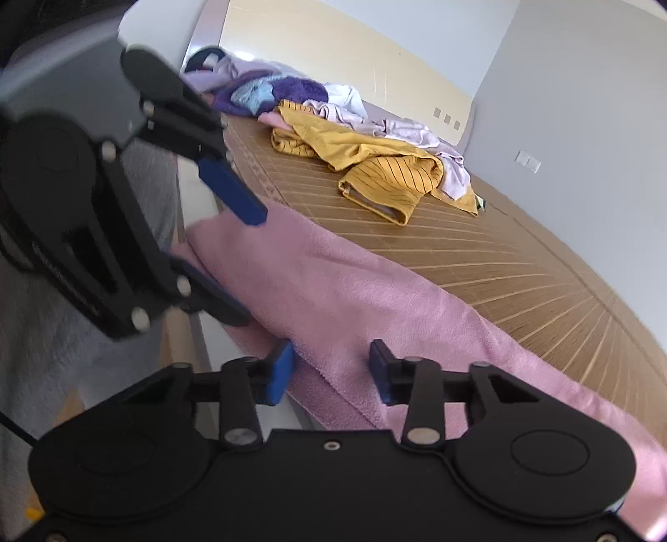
How far off is the spot at x=356, y=445 from whoever took this picture?
=> 5.2 cm.
How far off is the spot at x=378, y=96 from whoever took this picture?
=> 144.2 cm.
How far off is the spot at x=257, y=251 from whoever took this picture?
=> 21.5 cm.
How far off is the spot at x=326, y=11 from whoever took this picture?
=> 107.7 cm.
How far off is the spot at x=131, y=65 from whoever took this picture?
=> 10.4 cm.
How far off is the spot at x=574, y=119 from whoever took this picture?
=> 124.6 cm.
